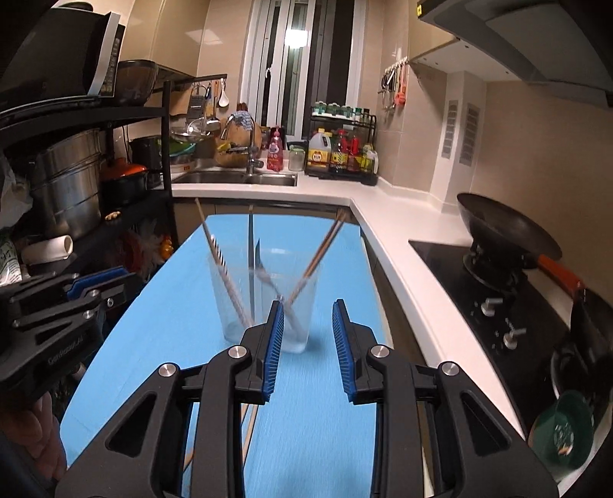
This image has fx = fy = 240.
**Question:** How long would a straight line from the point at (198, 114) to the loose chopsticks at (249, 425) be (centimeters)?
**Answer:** Somewhere around 162.4 centimeters.

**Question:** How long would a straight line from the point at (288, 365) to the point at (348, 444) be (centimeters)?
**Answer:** Somewhere around 15.6 centimeters.

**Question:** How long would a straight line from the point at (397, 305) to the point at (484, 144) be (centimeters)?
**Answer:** Somewhere around 90.4 centimeters.

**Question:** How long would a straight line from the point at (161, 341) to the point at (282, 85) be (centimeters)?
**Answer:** Somewhere around 159.0 centimeters.

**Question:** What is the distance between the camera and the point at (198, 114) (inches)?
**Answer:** It's roughly 48.5 inches from the lens.

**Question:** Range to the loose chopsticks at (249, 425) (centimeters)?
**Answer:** Approximately 23.4 centimeters.

